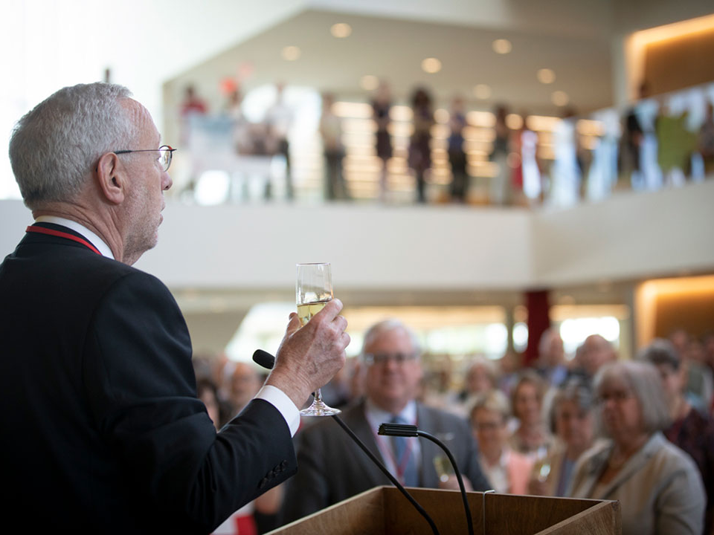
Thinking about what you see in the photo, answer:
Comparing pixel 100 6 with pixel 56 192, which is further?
pixel 100 6

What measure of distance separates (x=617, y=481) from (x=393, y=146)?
8.34m

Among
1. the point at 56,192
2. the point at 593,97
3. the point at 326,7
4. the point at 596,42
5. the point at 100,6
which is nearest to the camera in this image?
the point at 56,192

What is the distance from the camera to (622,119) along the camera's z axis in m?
10.4

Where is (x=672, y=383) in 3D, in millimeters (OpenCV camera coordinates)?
(1639, 604, 4428)

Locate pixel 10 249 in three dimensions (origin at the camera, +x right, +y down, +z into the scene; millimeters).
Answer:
(-3539, -186, 8610)

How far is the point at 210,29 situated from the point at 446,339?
946 cm

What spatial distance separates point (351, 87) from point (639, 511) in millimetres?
13660

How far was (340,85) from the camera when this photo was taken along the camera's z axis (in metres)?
15.8

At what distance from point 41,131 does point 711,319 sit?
11.6 metres

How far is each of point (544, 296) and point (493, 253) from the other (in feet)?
3.96

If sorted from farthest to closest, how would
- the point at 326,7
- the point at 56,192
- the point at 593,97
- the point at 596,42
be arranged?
the point at 593,97, the point at 596,42, the point at 326,7, the point at 56,192

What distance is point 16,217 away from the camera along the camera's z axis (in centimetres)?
817

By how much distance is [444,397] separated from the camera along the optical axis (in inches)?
344

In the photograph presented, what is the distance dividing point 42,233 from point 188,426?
1.55 feet

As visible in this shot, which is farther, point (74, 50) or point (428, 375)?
point (428, 375)

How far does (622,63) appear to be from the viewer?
535 inches

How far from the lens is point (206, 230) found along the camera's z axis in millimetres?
10048

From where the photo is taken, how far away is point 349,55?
46.4 feet

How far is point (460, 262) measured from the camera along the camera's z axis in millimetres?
11613

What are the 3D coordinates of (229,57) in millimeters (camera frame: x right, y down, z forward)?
(-2112, -3478, 14020)

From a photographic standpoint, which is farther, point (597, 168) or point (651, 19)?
point (651, 19)

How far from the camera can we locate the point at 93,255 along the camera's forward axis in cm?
144
